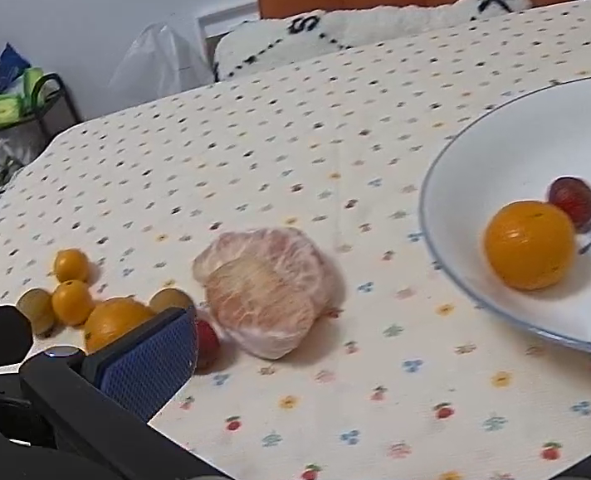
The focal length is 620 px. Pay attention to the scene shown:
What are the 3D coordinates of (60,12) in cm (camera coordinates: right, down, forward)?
(-78.4, -70.4, 181.0)

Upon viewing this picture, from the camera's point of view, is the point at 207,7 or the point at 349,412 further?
the point at 207,7

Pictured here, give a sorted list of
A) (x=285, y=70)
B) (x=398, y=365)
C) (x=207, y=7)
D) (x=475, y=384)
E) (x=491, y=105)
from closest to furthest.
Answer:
(x=475, y=384)
(x=398, y=365)
(x=491, y=105)
(x=285, y=70)
(x=207, y=7)

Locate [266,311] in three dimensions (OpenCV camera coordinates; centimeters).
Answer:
(-1.4, 3.2, 27.9)

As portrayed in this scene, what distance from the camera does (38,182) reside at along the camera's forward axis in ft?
1.799

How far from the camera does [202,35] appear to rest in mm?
1792

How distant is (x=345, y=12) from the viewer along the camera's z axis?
0.826m

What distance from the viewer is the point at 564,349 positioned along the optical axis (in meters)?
0.234

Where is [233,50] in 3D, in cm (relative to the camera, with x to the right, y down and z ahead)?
(-9.8, -28.2, 90.1)

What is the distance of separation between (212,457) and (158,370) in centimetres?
14.6

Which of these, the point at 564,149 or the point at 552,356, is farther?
the point at 564,149

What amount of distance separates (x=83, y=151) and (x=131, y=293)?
0.264 m

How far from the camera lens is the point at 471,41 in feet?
1.696

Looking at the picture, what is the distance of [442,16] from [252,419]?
0.651 metres

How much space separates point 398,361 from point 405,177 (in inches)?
5.64

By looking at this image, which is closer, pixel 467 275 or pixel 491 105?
pixel 467 275

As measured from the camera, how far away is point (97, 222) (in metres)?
0.447

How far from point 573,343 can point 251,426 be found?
0.449ft

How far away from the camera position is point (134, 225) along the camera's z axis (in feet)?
1.404

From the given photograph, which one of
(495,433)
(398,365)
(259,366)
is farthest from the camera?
(259,366)

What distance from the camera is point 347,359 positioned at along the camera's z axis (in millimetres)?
272

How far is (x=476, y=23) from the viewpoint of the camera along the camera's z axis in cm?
54.7

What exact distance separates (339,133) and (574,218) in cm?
21.3
